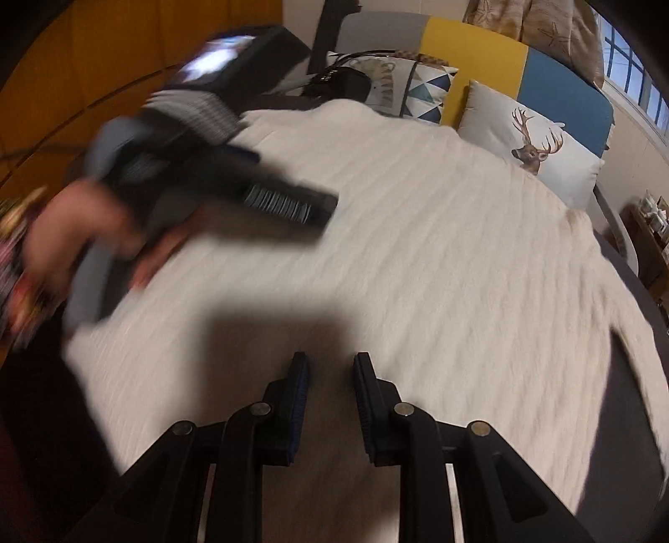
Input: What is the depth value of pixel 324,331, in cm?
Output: I'd say 14.6 centimetres.
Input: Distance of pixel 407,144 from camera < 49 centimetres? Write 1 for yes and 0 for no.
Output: 1
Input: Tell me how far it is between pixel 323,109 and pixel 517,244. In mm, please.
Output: Looks like 320 millimetres.
